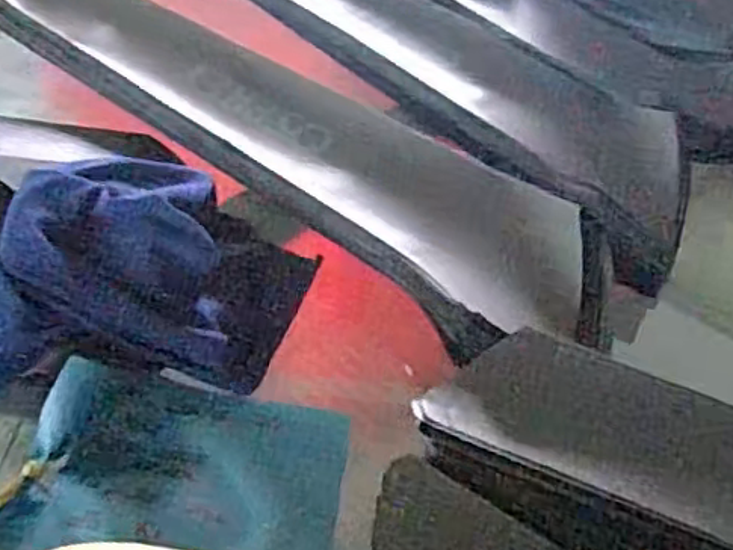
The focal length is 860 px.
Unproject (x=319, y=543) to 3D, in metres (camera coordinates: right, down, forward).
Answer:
(-0.026, 0.144, 0.474)

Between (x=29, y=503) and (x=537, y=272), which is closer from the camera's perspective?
(x=29, y=503)

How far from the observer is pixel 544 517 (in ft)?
1.454

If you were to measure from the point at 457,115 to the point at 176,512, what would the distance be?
37.5 cm

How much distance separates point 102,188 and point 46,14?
0.287 meters

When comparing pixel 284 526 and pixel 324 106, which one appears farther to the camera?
pixel 324 106

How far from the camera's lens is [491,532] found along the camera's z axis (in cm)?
44.5

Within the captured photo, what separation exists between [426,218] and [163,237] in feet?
0.585

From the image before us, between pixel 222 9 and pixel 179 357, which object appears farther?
pixel 222 9

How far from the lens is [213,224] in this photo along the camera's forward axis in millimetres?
547

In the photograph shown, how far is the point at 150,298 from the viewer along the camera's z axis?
50.2 centimetres

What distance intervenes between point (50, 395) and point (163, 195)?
13.8cm

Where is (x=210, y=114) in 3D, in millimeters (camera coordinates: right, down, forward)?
(-119, -123, 642)

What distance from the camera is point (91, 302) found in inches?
19.08

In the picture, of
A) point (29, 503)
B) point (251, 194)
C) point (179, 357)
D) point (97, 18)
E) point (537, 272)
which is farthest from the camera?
point (97, 18)

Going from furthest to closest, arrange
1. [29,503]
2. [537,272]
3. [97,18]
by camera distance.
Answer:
[97,18], [537,272], [29,503]

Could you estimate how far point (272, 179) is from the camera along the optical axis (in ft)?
2.013

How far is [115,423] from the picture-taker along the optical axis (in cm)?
46.6

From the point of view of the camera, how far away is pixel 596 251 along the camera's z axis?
56.4cm

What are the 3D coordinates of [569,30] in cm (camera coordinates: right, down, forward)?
(19.5, -23.6, 81.7)

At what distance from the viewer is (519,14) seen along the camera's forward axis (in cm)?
83.4

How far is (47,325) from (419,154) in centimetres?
28.9

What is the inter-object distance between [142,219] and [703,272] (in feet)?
1.313
